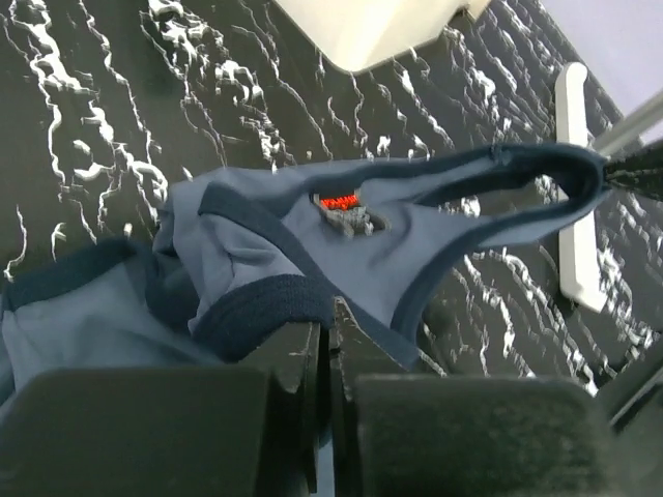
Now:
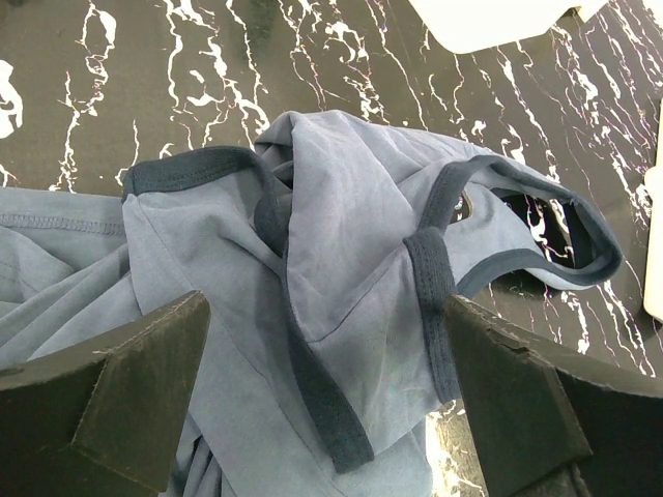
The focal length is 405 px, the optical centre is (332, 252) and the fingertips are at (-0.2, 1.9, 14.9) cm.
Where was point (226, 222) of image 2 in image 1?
[112, 317]
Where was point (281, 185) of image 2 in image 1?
[169, 264]
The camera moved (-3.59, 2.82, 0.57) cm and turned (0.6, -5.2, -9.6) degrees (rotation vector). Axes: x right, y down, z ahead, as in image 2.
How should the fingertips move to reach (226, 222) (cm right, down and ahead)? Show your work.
Same point in image 1: (112, 317)
Lens distortion: small
Corrected for the turn = (112, 317) rotated by (-0.6, 5.2, 9.6) degrees = (149, 285)
Disparity in x = 149 - 226 = -77 px
Pixels from centre = 149 - 332 = -183 px
Depth = (focal length × move right - pixels from centre × move ahead) / disparity = (405 × (-3.59) - (-183) × 0.57) / (-77) = (-1453.95 - (-104.31)) / (-77) = -1349.64 / (-77) = 17.5 cm
Right of the camera = (x - centre x) × depth / focal length = (226 - 332) × 17.5 / 405 = -4.6 cm
Down from the camera = (y - centre y) × depth / focal length = (222 - 252) × 17.5 / 405 = -1.3 cm
Offset = (right, down, depth) - fingertips = (-4.6, -1.3, 17.5) - (-0.2, 1.9, 14.9) = (-4.4, -3.2, 2.6) cm
Would the fingertips close on that exact spot? no
